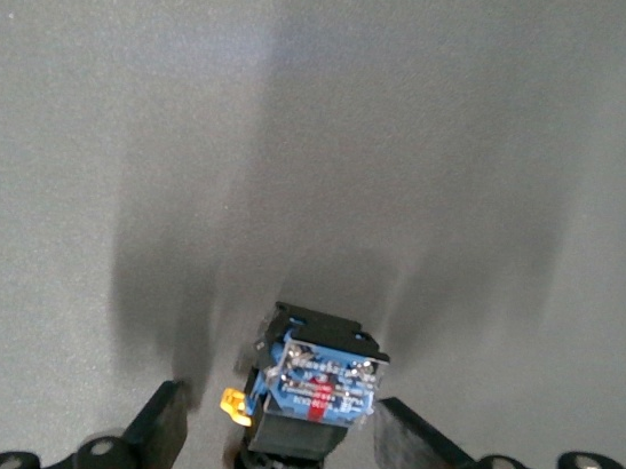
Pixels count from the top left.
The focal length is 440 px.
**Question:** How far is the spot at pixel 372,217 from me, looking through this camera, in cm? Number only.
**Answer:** 15.2

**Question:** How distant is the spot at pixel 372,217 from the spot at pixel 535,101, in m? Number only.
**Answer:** 0.069

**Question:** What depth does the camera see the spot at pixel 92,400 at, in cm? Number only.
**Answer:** 14.9

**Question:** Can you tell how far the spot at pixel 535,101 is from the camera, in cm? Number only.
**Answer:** 15.4

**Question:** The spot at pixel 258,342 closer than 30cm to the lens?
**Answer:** Yes.

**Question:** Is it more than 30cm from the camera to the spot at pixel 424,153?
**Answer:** No.

